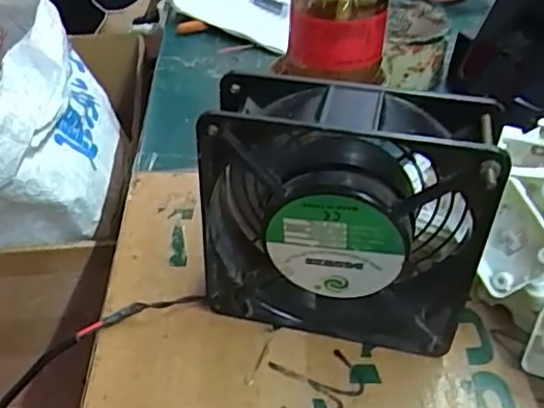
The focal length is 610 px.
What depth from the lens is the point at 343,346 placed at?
304 mm

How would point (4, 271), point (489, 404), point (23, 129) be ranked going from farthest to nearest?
1. point (4, 271)
2. point (23, 129)
3. point (489, 404)

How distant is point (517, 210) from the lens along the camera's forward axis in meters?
0.298

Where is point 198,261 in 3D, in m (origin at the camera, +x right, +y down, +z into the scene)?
(-0.042, 0.033, 0.350)

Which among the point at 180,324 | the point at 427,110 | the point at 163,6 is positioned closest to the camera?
the point at 427,110

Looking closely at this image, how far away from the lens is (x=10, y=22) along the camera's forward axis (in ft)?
2.267

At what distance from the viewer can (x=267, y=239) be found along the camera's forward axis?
274mm

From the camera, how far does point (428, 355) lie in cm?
30.0

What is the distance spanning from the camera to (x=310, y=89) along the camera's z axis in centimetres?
26.3

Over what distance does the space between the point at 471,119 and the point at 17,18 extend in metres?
0.590

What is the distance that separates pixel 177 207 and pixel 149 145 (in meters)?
0.076

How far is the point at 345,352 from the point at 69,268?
0.269 m

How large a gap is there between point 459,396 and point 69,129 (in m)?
0.394

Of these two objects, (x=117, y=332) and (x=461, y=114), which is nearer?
(x=461, y=114)

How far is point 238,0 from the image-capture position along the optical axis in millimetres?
616

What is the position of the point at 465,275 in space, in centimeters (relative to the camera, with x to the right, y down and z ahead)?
(8.5, 3.2, 27.6)

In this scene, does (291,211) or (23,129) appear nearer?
(291,211)

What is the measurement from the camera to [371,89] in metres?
0.255

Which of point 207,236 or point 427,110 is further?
point 207,236

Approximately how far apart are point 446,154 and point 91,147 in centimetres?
39.1

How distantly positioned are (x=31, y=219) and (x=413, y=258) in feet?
0.996

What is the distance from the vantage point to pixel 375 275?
0.902 ft

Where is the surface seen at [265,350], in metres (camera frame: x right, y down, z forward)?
(-0.003, 0.071, 0.299)
